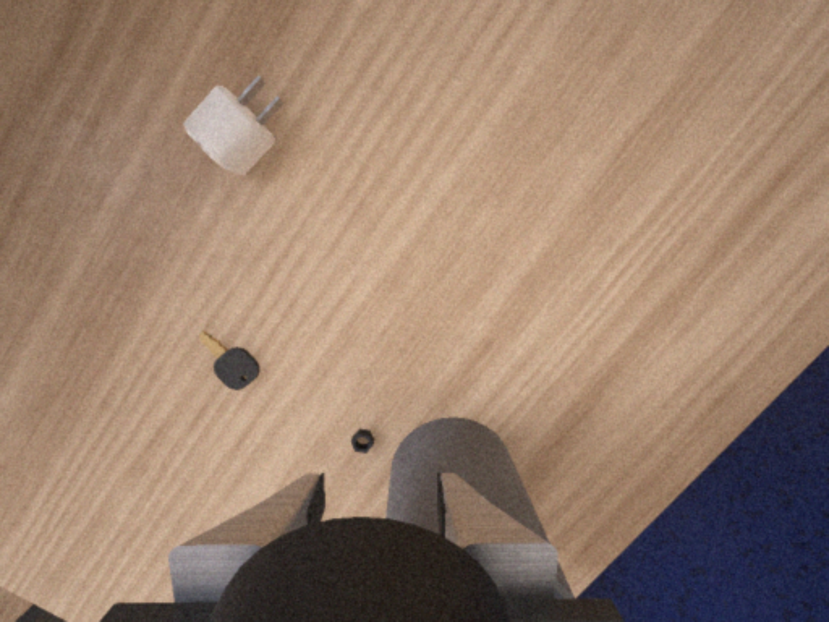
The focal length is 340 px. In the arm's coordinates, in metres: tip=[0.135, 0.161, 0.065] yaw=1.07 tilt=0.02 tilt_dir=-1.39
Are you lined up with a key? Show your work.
Key: pixel (232, 363)
Going straight down, the gripper lands at: (394, 391)
Offset right in the picture ≈ -0.100 m
Offset up in the picture ≈ 0.020 m
Picture right, in the arm's axes = (cos(yaw), sin(yaw)) = (cos(1.07), sin(1.07)) = (0.480, 0.877)
Picture up, in the arm's axes = (-sin(yaw), cos(yaw)) = (-0.877, 0.480)
Move = offset right × picture right + offset up × picture up = -0.100 × (0.480, 0.877) + 0.020 × (-0.877, 0.480) = (-0.066, -0.078) m
Goal = tip + move = (0.135, 0.161) + (-0.066, -0.078) = (0.069, 0.083) m
Length of the move = √((-0.066)² + (-0.078)²) = 0.102 m
Lined up (within 0.02 m)? 0.102 ≥ 0.02, so no
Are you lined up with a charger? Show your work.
Charger: pixel (232, 127)
Going straight down, the gripper lands at: (394, 391)
Offset right in the picture ≈ -0.075 m
Offset up in the picture ≈ 0.148 m
Picture right, in the arm's axes = (cos(yaw), sin(yaw)) = (cos(1.07), sin(1.07)) = (0.480, 0.877)
Picture up, in the arm's axes = (-sin(yaw), cos(yaw)) = (-0.877, 0.480)
Move = offset right × picture right + offset up × picture up = -0.075 × (0.480, 0.877) + 0.148 × (-0.877, 0.480) = (-0.166, 0.005) m
Goal = tip + move = (0.135, 0.161) + (-0.166, 0.005) = (-0.031, 0.166) m
Length of the move = √((-0.166)² + 0.005²) = 0.166 m
Lined up (within 0.02 m)? 0.166 ≥ 0.02, so no
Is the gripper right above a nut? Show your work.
Nut: pixel (363, 446)
Going straight down, the gripper lands at: (394, 391)
Offset right in the picture ≈ -0.020 m
Offset up in the picture ≈ -0.037 m
Picture right, in the arm's axes = (cos(yaw), sin(yaw)) = (cos(1.07), sin(1.07)) = (0.480, 0.877)
Picture up, in the arm's axes = (-sin(yaw), cos(yaw)) = (-0.877, 0.480)
Move = offset right × picture right + offset up × picture up = -0.020 × (0.480, 0.877) + (-0.037) × (-0.877, 0.480) = (0.023, -0.035) m
Goal = tip + move = (0.135, 0.161) + (0.023, -0.035) = (0.158, 0.126) m
Length of the move = √(0.023² + (-0.035)²) = 0.042 m
Lined up (within 0.02 m)? 0.042 ≥ 0.02, so no
